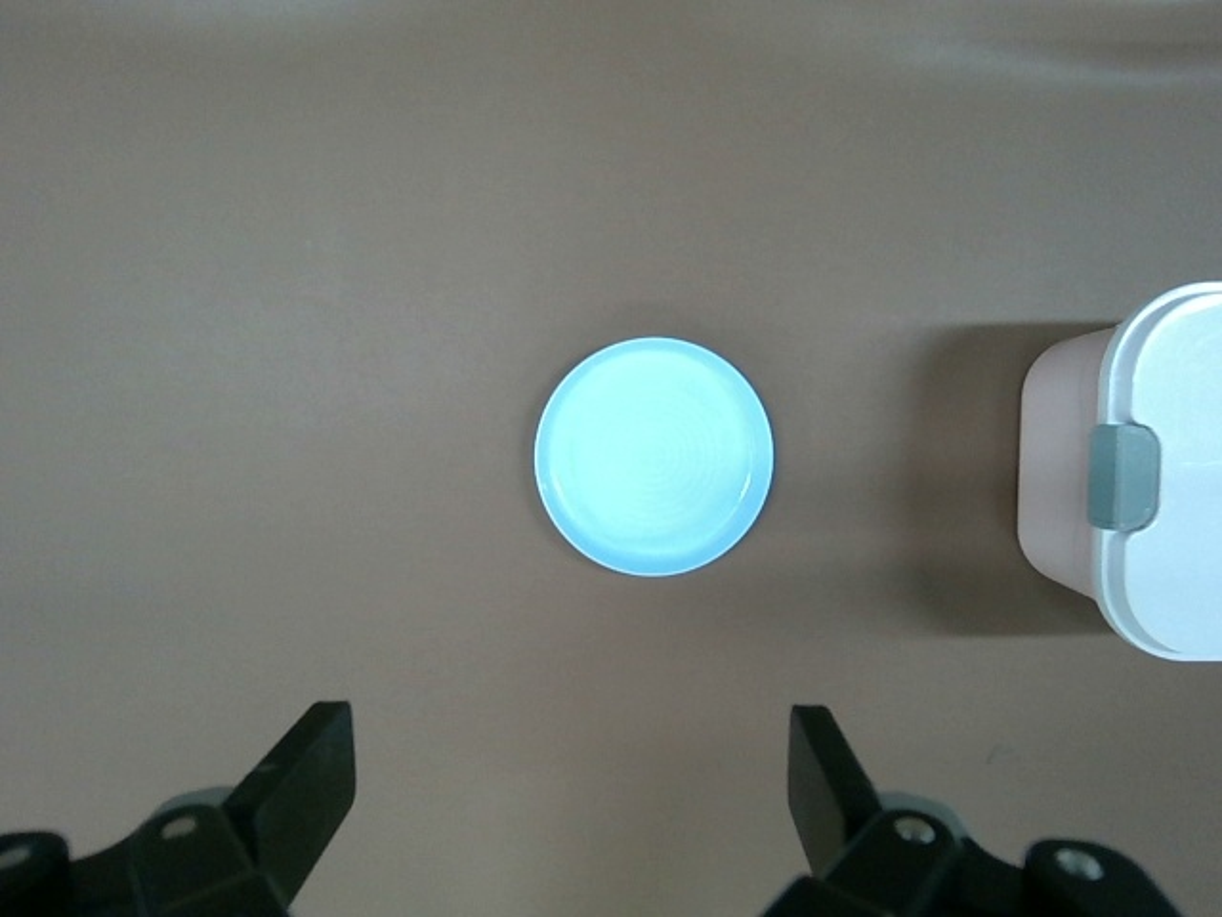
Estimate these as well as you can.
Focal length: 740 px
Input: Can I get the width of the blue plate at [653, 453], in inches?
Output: 7.4 inches
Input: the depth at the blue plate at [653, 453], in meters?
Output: 0.589 meters
